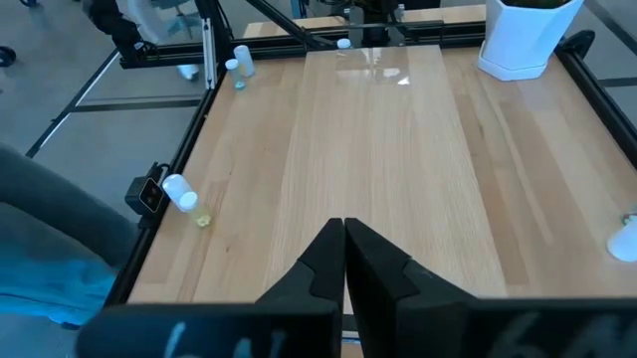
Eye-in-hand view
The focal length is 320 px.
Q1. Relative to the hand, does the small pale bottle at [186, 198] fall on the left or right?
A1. left

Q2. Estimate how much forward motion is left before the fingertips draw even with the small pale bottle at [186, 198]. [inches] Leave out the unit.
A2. 12.7

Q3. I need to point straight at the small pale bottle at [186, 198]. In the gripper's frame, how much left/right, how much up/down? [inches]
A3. 7.8 to the left, 5.2 down

